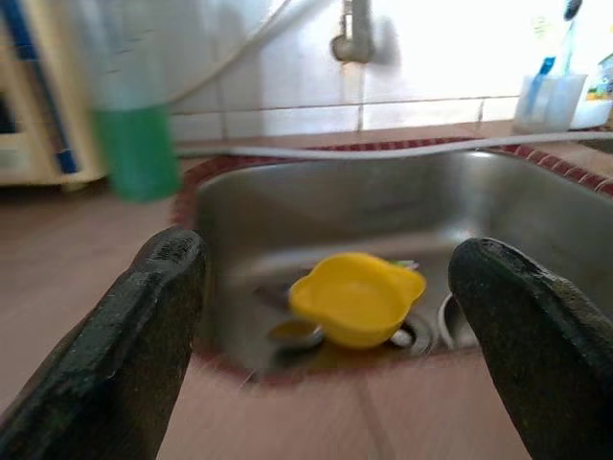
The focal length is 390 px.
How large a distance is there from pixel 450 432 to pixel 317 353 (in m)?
0.248

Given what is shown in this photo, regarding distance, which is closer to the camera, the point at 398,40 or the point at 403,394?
the point at 403,394

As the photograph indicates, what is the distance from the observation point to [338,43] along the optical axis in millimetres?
478

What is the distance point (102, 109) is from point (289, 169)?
21.2cm

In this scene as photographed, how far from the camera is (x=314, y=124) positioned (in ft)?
1.736

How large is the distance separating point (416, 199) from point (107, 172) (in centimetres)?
36.5

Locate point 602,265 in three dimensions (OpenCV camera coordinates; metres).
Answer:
(0.287, 0.035, 0.371)

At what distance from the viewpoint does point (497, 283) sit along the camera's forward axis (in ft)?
0.269

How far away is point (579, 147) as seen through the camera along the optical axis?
470 millimetres

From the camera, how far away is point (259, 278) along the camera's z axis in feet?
1.560

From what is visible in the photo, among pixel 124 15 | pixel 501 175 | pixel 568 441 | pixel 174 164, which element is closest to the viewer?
pixel 568 441

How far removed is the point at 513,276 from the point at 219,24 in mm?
472

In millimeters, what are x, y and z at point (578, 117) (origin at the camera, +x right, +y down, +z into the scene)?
(374, -155, 525)

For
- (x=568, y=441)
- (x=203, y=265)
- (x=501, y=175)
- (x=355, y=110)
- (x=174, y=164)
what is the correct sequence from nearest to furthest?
1. (x=568, y=441)
2. (x=203, y=265)
3. (x=174, y=164)
4. (x=501, y=175)
5. (x=355, y=110)

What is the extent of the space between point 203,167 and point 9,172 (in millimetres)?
173

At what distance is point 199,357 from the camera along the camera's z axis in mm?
186

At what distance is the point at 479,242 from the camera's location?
93mm

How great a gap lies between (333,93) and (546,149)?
10.79 inches

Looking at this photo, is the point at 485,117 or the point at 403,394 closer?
the point at 403,394

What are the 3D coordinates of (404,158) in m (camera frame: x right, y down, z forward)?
(0.122, -0.089, 0.482)

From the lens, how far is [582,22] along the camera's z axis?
49.6 cm

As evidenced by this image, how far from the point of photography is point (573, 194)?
399mm

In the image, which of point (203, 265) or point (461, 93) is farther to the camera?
point (461, 93)
